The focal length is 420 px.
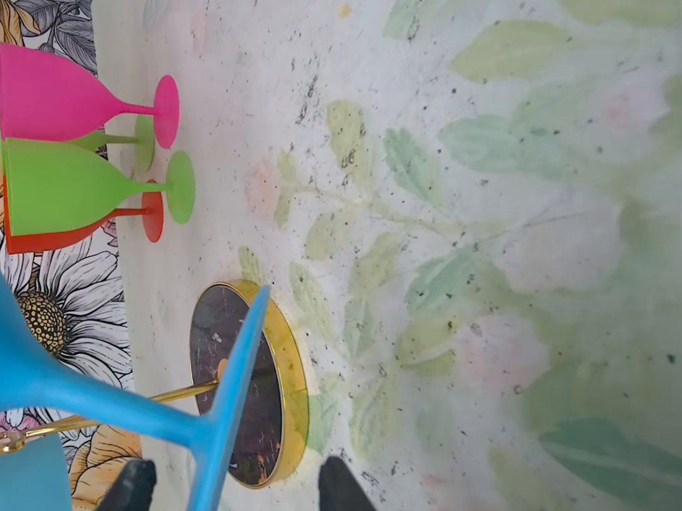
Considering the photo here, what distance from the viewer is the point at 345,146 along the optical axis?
25.5 cm

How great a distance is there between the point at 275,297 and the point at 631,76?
0.225 metres

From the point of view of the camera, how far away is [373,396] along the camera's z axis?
0.256m

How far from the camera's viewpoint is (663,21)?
0.160 meters

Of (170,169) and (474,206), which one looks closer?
(474,206)

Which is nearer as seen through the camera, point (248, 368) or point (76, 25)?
point (248, 368)

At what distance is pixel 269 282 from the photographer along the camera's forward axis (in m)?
0.321

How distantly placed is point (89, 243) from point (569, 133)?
67.2 cm

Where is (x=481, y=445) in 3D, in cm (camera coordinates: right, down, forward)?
(5.9, 8.0, 21.3)

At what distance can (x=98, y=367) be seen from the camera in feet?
1.993

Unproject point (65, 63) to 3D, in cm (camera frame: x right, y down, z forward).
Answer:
(-25.4, -16.8, 33.8)

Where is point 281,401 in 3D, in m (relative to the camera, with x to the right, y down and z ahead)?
(-0.042, 0.093, 0.287)

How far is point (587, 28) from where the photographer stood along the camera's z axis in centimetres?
17.3

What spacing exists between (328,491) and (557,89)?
160mm

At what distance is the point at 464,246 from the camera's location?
0.692 feet

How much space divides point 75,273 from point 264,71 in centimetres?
50.1

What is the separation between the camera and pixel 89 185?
33.3 cm

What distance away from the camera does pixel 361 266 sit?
10.04 inches

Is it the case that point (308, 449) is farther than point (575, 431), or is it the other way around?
point (308, 449)

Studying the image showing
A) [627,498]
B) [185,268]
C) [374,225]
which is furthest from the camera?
[185,268]

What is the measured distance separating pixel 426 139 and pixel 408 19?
0.057 m

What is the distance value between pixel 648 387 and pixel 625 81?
9.5cm

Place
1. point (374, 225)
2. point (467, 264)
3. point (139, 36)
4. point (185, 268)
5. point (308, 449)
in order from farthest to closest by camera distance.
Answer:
point (139, 36), point (185, 268), point (308, 449), point (374, 225), point (467, 264)
